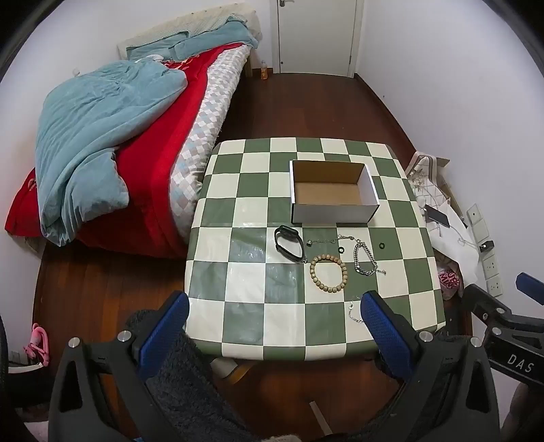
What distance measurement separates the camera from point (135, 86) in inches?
23.47

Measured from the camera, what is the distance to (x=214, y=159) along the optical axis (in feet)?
1.85

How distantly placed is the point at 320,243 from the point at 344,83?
2.24 meters

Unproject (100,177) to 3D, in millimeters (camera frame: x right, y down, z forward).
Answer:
(-468, -144, 408)

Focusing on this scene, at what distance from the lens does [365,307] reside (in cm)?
10.3

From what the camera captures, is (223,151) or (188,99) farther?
(188,99)

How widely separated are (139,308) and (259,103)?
1696mm

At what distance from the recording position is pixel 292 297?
0.38 metres

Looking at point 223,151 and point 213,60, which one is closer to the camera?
point 223,151

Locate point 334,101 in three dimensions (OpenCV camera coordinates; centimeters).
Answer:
(53.6, -113.4, 153.2)

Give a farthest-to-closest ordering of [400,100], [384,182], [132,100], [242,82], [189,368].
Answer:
[242,82]
[400,100]
[132,100]
[384,182]
[189,368]

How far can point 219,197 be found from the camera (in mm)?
499

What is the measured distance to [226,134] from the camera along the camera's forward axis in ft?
4.34

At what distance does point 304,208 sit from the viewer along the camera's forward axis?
1.333 feet

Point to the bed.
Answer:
[118, 163]

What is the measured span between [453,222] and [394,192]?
567 millimetres

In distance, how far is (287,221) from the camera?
460 mm

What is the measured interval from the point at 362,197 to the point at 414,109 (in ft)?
3.91
